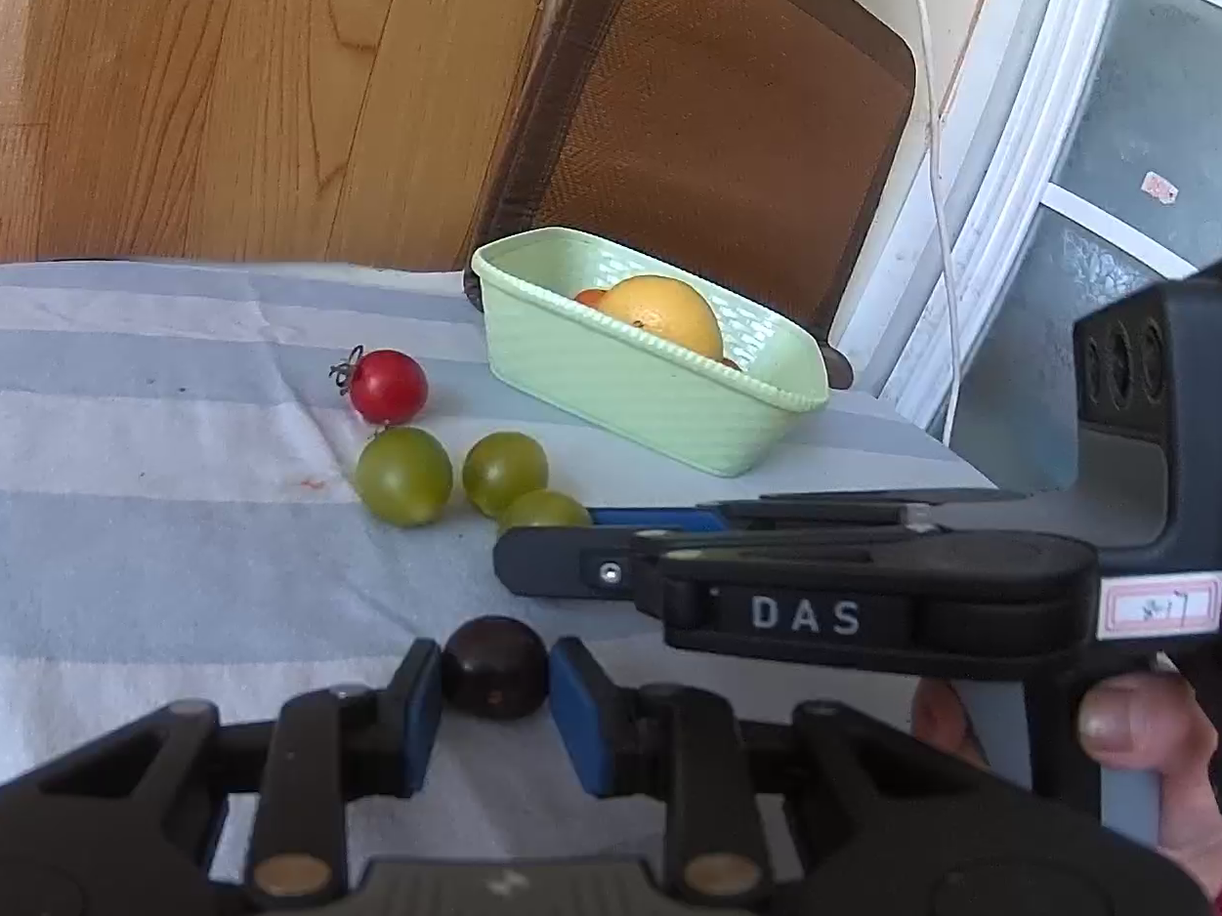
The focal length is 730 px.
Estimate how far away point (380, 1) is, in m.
0.332
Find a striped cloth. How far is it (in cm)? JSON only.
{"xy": [1, 500], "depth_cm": 16.7}
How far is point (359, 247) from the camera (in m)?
0.425
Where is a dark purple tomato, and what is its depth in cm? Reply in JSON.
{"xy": [494, 669], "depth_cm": 14.5}
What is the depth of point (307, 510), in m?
0.208
